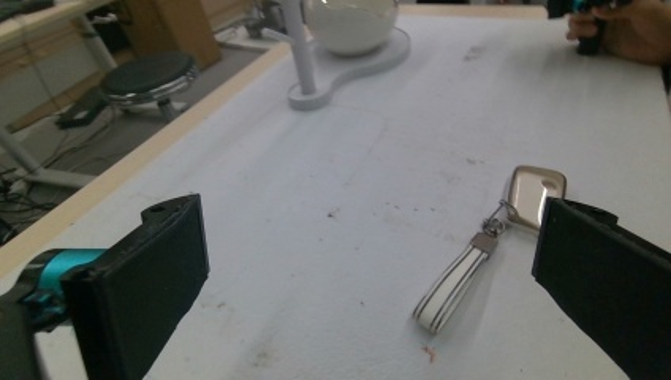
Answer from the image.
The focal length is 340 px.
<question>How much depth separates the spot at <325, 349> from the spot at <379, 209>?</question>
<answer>approx. 8 cm</answer>
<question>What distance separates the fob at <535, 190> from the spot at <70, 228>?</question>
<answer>approx. 44 cm</answer>
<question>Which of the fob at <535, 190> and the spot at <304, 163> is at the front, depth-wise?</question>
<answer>the fob at <535, 190></answer>
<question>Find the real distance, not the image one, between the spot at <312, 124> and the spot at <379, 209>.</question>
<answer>approx. 17 cm</answer>
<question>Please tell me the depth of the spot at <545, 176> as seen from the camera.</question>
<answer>approx. 29 cm</answer>
